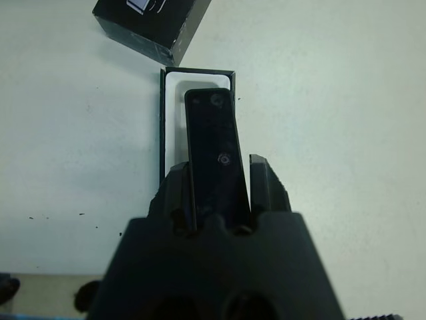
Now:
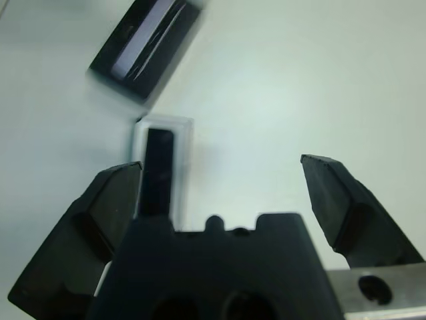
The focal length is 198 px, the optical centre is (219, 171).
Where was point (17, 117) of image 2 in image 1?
[20, 84]
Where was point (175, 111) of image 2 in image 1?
[212, 61]
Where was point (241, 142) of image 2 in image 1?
[303, 101]
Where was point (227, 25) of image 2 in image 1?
out of view
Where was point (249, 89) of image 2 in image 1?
[314, 22]
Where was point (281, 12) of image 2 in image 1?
out of view
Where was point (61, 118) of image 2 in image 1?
[71, 81]
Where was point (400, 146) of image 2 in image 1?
out of view
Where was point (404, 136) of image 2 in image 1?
out of view
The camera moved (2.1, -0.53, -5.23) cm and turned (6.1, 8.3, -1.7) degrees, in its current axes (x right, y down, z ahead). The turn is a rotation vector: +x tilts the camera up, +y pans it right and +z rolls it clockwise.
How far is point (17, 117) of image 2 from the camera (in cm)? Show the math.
Match in image 1: (20, 84)
Lens distortion: too large to triangulate
Estimated depth ≈ 17.9 cm
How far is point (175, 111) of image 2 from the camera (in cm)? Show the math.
Match in image 1: (212, 61)
Lens distortion: small
With the camera's turn undone = (212, 61) rotated by (-6.1, -8.3, 1.7) degrees = (187, 85)
Shift in y = 85 − 111 = -26 px
Pixels from centre = 85 − 171 = -86 px
Depth = (focal length × move down − pixels from centre × move ahead) ÷ shift = (198 × (-0.53) − (-86) × (-5.23)) ÷ (-26) = (-104.94 − 449.78) ÷ (-26) = -554.72 ÷ (-26) = 21.3 cm
